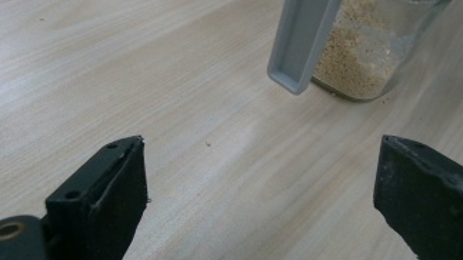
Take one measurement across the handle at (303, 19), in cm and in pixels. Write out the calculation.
Real size ≈ 2.2 cm
Opposite edges: (281, 12), (330, 28)
Apparent size = √((330 − 281)² + (28 − 12)²) = 52 px
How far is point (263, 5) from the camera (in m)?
0.240
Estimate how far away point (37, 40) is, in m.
0.193
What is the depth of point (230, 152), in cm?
15.6
